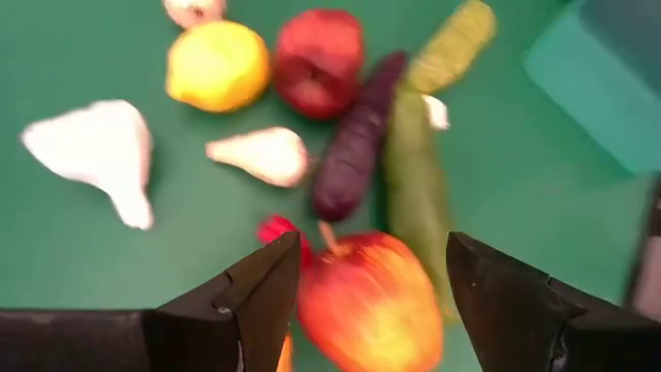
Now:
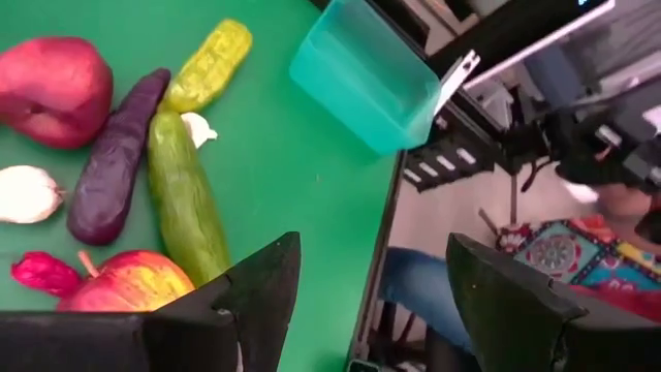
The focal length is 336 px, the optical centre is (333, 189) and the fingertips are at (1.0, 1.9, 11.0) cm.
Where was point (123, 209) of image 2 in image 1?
[363, 186]
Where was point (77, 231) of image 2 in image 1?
[319, 202]
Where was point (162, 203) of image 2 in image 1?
[399, 186]
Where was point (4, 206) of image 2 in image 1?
[263, 164]
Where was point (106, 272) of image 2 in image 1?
[356, 250]
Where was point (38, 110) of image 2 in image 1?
[314, 73]
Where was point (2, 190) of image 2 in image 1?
[268, 149]
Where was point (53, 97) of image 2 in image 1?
[328, 61]
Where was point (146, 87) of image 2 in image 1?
[391, 65]
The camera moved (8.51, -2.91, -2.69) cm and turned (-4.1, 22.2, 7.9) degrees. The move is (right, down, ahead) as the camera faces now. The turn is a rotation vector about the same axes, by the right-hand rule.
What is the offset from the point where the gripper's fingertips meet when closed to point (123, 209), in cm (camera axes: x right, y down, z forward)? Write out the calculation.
In image 1: (363, 186)
Lens distortion: small
With the camera's turn undone = (363, 186) rotated by (4.1, -22.2, -7.9) degrees = (227, 166)
Parallax in x = 227 - 123 = 104 px
Pixels from centre = 227 - 333 = -106 px
Depth = (focal length · move right - pixels from centre · move ahead) / parallax = (336 · 8.51 - (-106) · (-2.69)) / 104 = (2859.36 - 285.14) / 104 = 2574.22 / 104 = 24.8 cm
Right of the camera ≈ -15.7 cm
Down from the camera ≈ 1.5 cm
From the fingertips = (right, down, depth) - fingertips = (-15.7, 1.5, 24.8) - (1.0, 1.9, 11.0) = (-16.7, -0.4, 13.8) cm
Is that point where the fingertips would close? no
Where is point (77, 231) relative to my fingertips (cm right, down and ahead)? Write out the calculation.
In image 1: (319, 202)
Lens distortion: small
With the camera's turn undone = (319, 202) rotated by (4.1, -22.2, -7.9) degrees = (180, 189)
Parallax in x = 180 - 77 = 103 px
Pixels from centre = 180 - 333 = -153 px
Depth = (focal length · move right - pixels from centre · move ahead) / parallax = (336 · 8.51 - (-153) · (-2.69)) / 103 = (2859.36 - 411.57) / 103 = 2447.79 / 103 = 23.8 cm
Right of the camera ≈ -18.4 cm
Down from the camera ≈ 3.1 cm
From the fingertips = (right, down, depth) - fingertips = (-18.4, 3.1, 23.8) - (1.0, 1.9, 11.0) = (-19.4, 1.2, 12.8) cm
Is that point where the fingertips would close? no
